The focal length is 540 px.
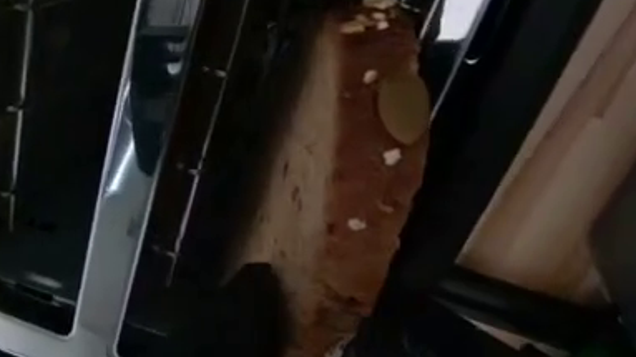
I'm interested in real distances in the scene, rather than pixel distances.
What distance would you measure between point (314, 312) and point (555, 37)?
0.068 m

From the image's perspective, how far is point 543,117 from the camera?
0.912 ft

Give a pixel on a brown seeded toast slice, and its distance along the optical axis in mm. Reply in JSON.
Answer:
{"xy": [339, 200], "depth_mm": 78}

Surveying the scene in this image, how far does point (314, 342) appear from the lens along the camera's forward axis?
8.6 cm

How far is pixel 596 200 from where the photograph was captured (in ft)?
0.969

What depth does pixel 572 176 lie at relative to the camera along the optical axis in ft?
0.954

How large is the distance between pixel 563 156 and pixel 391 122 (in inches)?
9.40

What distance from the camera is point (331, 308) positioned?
0.083 meters

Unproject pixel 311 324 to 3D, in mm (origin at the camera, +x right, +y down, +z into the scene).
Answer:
(-1, 23, 85)

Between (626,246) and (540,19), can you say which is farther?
(626,246)

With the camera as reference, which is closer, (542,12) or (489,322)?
(542,12)

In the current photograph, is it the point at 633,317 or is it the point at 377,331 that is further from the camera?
the point at 633,317

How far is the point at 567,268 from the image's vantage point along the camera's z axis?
1.020 feet

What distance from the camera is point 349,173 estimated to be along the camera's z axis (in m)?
0.077

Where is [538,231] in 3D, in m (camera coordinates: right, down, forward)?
(0.119, 0.029, 0.303)

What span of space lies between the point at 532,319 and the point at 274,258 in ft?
0.860

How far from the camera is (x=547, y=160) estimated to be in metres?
0.288

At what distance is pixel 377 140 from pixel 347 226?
1.3 cm
